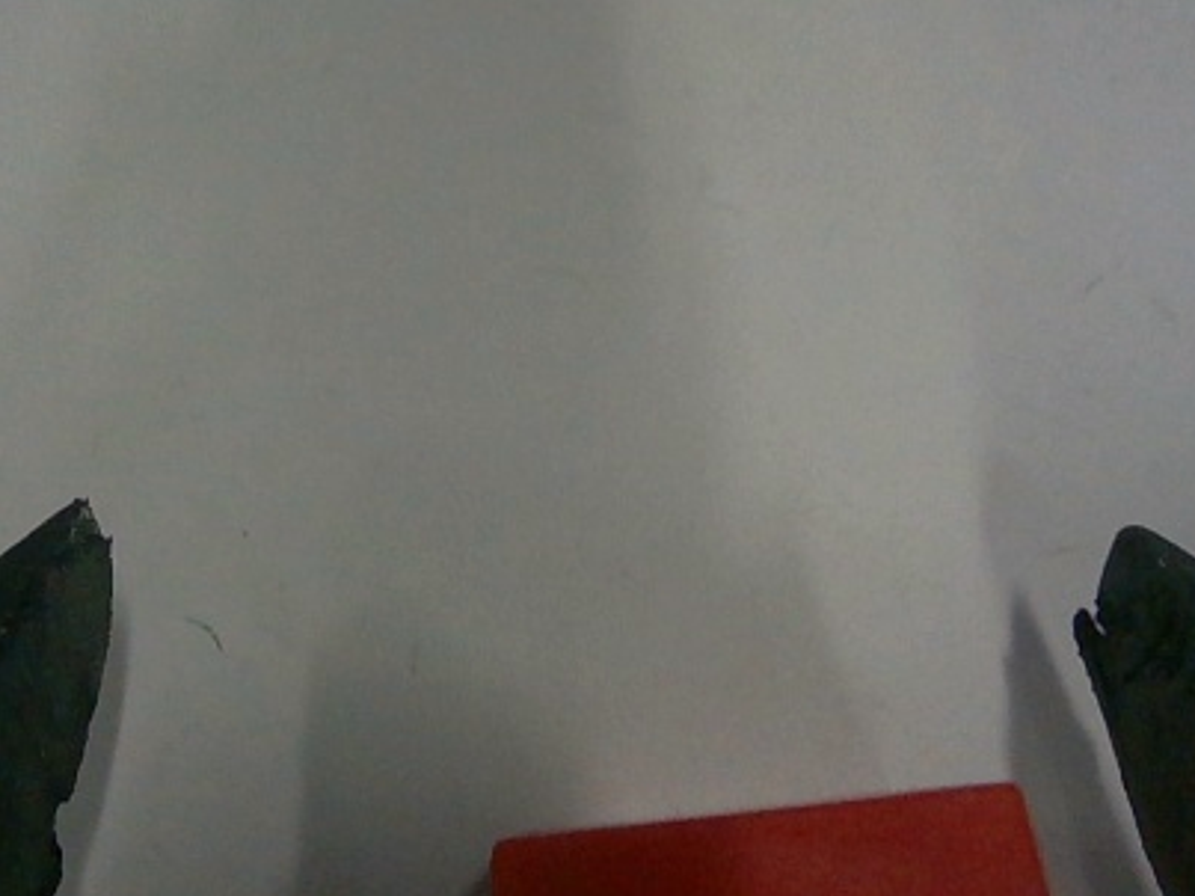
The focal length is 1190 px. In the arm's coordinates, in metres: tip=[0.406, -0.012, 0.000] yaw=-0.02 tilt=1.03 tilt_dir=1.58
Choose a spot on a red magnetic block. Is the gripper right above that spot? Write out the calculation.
Red magnetic block: at (766, 882)
Spot straight below the gripper: (595, 607)
Offset right in the image ~ 0.010 m
Offset up in the image ~ -0.025 m
Image right, in the arm's axes = (cos(yaw), sin(yaw)) = (cos(-0.02), sin(-0.02)) = (1.000, -0.020)
Image up, in the arm's axes = (-sin(yaw), cos(yaw)) = (0.020, 1.000)
Move = offset right * image right + offset up * image up = 0.010 * (1.000, -0.020) + (-0.025) * (0.020, 1.000) = (0.009, -0.025) m
Goal = tip + move = (0.406, -0.012) + (0.009, -0.025) = (0.415, -0.037) m
Distance to move = sqrt(0.009**2 + (-0.025)**2) = 0.027 m
Lined up (within 0.02 m)? 0.027 >= 0.02, so no
